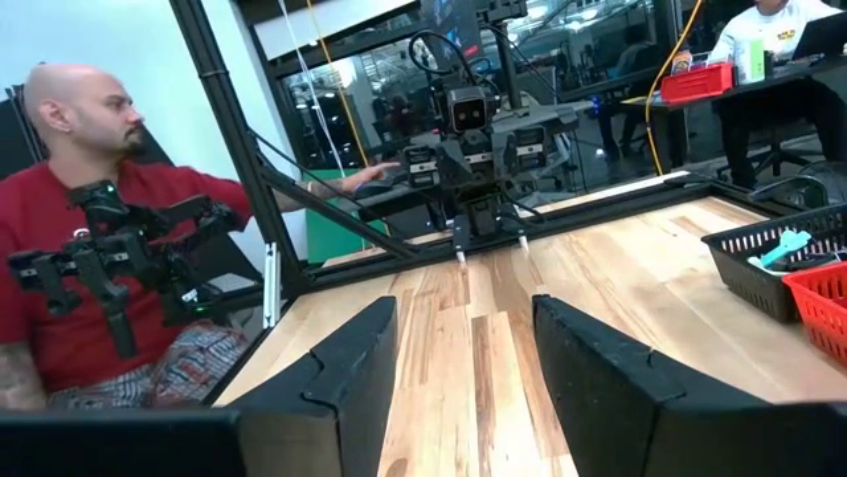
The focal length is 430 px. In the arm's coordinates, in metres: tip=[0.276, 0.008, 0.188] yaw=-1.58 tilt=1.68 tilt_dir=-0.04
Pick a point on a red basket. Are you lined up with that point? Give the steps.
Red basket: pixel (818, 285)
Where the gripper would land if lowered vertically: below the image
Offset right in the image: about 0.260 m
Offset up in the image: about 0.213 m
Image right, in the arm's axes = (cos(yaw), sin(yaw)) = (cos(-1.58), sin(-1.58)) = (-0.009, -1.000)
Image up, in the arm's axes = (-sin(yaw), cos(yaw)) = (1.000, -0.009)
Move = offset right * image right + offset up * image up = 0.260 * (-0.009, -1.000) + 0.213 * (1.000, -0.009) = (0.211, -0.262) m
New position = tip + move = (0.276, 0.008) + (0.211, -0.262) = (0.487, -0.254) m
Length of the move = sqrt(0.211^2 + (-0.262)^2) = 0.336 m
Lined up (within 0.02 m)? 0.336 >= 0.02, so no
